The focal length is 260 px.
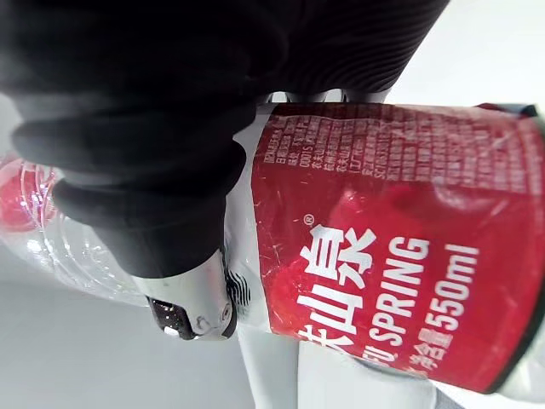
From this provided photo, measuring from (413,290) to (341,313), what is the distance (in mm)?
18

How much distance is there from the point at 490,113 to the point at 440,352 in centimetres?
5.9

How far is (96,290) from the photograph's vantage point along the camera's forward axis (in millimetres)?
95

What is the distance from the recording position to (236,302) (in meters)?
0.081

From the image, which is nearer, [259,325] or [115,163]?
[115,163]

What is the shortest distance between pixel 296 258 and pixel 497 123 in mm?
57

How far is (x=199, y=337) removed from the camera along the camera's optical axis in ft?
0.258

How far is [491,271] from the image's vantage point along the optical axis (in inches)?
2.06

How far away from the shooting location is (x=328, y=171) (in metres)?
0.063

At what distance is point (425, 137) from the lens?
0.062m

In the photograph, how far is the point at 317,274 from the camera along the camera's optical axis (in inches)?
2.54

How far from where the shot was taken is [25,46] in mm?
36

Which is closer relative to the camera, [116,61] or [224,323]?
[116,61]

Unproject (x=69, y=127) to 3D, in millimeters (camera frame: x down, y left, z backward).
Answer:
(-15, 34, -45)

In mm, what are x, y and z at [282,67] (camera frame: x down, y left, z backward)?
(-40, -5, -71)

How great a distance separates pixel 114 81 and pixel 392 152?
5.8 centimetres

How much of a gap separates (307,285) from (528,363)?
4.8 centimetres

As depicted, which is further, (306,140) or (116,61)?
(306,140)

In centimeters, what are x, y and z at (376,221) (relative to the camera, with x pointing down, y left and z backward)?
(0.2, -2.5, -5.7)

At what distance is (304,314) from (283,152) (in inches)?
1.75

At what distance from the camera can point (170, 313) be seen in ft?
0.236
